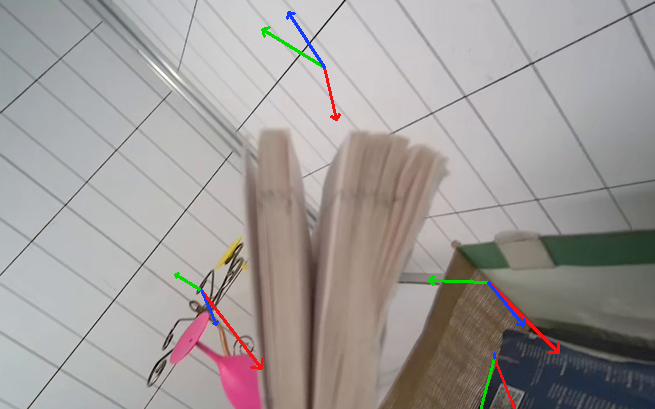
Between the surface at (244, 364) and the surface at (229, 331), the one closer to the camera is the surface at (244, 364).
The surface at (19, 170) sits 26.4 inches from the camera.
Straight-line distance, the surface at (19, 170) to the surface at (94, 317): 10.9 inches.
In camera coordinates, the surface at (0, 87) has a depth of 26.7 inches.
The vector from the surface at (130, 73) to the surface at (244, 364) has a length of 23.9 inches.
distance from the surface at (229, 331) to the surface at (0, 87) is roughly 23.4 inches
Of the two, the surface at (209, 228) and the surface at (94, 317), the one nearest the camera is the surface at (94, 317).
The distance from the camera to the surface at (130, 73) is 31.3 inches.
